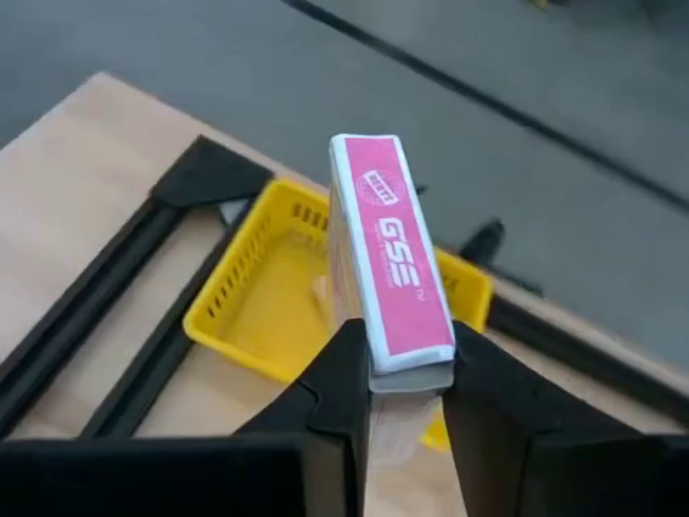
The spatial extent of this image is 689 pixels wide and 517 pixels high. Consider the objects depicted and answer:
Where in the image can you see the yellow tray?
(269, 273)

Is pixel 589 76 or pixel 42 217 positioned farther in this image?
pixel 589 76

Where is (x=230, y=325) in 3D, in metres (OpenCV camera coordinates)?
(-0.071, 0.042, 0.294)

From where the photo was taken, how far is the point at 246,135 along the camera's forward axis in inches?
58.62

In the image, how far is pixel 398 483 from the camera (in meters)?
0.277

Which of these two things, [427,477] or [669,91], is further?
[669,91]

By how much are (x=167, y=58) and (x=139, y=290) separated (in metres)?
1.519

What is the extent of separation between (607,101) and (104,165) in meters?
2.182

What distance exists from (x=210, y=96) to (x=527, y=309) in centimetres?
143.9

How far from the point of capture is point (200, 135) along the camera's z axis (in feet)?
1.106

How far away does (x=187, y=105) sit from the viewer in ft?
4.901

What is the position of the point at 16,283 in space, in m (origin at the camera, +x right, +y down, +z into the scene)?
(-0.196, 0.015, 0.285)

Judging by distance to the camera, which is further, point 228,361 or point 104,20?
point 104,20

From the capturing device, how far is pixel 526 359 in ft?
1.093

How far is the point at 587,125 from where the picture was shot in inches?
73.14

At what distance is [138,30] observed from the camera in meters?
1.609

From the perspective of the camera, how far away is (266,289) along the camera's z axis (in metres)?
0.315

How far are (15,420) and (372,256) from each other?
243 millimetres
